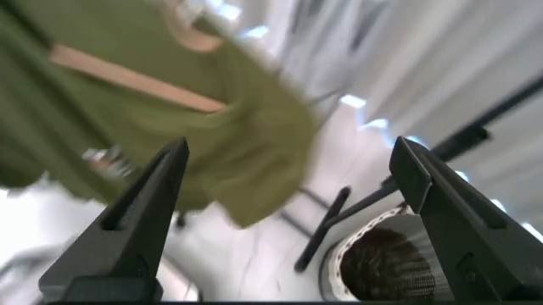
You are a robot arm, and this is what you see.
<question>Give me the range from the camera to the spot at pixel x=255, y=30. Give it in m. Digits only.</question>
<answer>1.540</answer>
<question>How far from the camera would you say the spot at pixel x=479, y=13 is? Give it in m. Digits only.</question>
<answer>0.823</answer>
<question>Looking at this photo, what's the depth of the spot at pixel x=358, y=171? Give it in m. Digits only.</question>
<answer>1.265</answer>
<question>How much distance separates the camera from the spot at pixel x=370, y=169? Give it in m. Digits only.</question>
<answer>1.284</answer>
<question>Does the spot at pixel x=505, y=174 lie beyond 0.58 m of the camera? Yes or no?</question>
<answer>yes</answer>
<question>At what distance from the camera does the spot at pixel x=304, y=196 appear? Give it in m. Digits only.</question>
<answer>1.162</answer>
